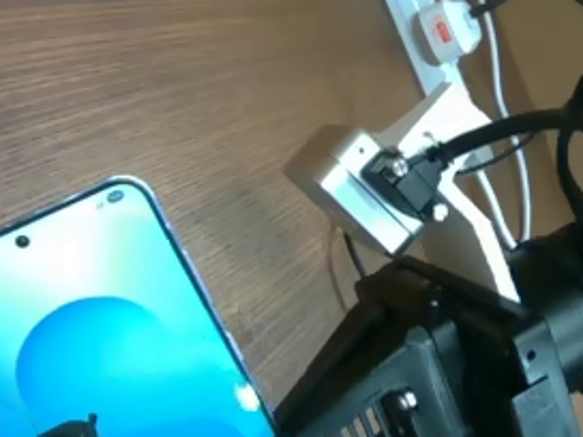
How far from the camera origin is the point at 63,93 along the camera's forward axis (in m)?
0.283

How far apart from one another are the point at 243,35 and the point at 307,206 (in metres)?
0.100

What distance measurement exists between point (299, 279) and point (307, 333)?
0.028 metres

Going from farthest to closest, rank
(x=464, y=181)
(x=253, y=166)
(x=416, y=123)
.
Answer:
(x=464, y=181) > (x=253, y=166) > (x=416, y=123)

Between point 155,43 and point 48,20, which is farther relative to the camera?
point 155,43

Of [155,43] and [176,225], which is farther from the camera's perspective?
[155,43]

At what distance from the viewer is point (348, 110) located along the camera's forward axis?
1.521ft

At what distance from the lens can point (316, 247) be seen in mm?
384

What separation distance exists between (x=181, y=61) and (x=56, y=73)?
2.88 inches

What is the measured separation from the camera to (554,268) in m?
0.230

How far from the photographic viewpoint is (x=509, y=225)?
26.31 inches

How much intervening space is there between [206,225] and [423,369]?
0.463 feet

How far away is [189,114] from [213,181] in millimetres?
32

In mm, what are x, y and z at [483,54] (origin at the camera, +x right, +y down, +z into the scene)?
(226, -194, 796)

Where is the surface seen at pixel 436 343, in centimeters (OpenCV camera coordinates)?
(4.4, 3.8, 20.9)

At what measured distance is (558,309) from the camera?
219 millimetres

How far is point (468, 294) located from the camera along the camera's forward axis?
0.707 ft

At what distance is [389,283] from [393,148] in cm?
6.1

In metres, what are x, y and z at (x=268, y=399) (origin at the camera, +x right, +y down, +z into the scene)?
(-0.008, 0.079, 0.314)

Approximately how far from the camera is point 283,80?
1.350 ft

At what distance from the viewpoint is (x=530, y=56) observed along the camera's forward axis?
35.91 inches

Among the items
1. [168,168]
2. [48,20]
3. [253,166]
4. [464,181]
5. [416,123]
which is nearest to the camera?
[416,123]
